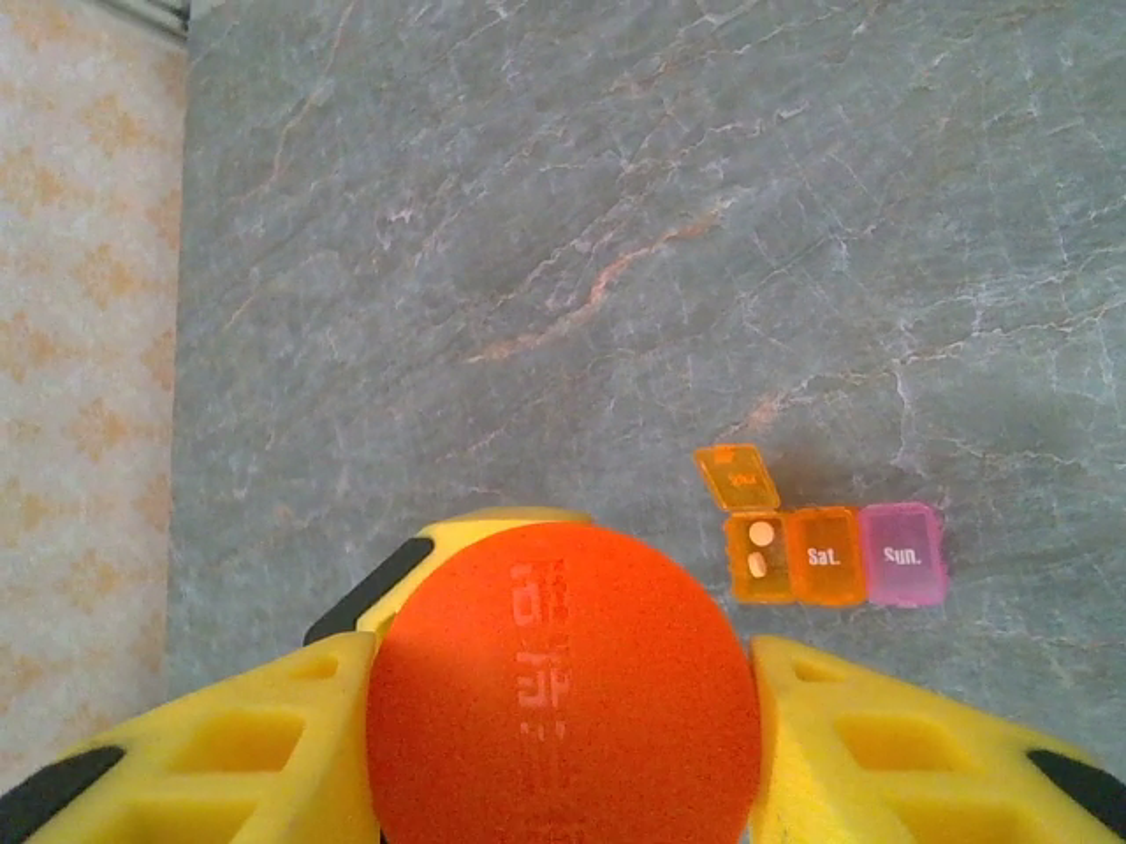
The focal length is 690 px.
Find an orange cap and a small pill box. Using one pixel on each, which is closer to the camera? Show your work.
Orange cap: pixel (565, 695), depth ≈ 8.1 cm
Small pill box: pixel (901, 535), depth ≈ 26.9 cm
Compare the depths: 8.1 < 26.9
Closer: orange cap
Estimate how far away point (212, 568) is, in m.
0.58
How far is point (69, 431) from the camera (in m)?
0.62
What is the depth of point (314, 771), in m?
0.06
